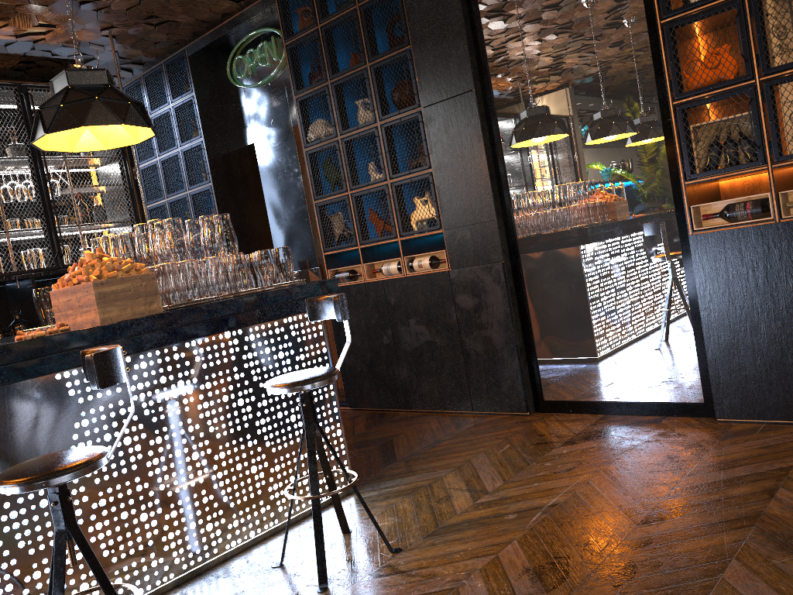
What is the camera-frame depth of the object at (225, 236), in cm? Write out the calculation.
Opposite edges: (223, 213), (230, 254)
Real size across the line of sight ≈ 21.0 cm
Size in the image = √((230 − 223)² + (254 − 213)²) = 42 px
Focal length ≈ 690 px
Depth = focal length × real size ÷ size in the image = 690 × 21.0 ÷ 42 = 345.0 cm
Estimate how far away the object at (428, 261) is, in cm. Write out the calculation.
Opposite edges: (406, 265), (446, 259)
Real size across the line of sight ≈ 30.2 cm
Size in the image = √((446 − 406)² + (265 − 259)²) = 40 px
Depth = focal length × real size ÷ size in the image = 690 × 30.2 ÷ 40 = 521.0 cm
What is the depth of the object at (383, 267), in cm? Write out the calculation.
Opposite edges: (364, 272), (402, 266)
Real size across the line of sight ≈ 29.4 cm
Size in the image = √((402 − 364)² + (272 − 266)²) = 38 px
Depth = focal length × real size ÷ size in the image = 690 × 29.4 ÷ 38 = 533.8 cm
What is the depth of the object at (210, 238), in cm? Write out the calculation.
Opposite edges: (209, 214), (214, 256)
Real size across the line of sight ≈ 20.8 cm
Size in the image = √((214 − 209)² + (256 − 214)²) = 42 px
Depth = focal length × real size ÷ size in the image = 690 × 20.8 ÷ 42 = 341.7 cm
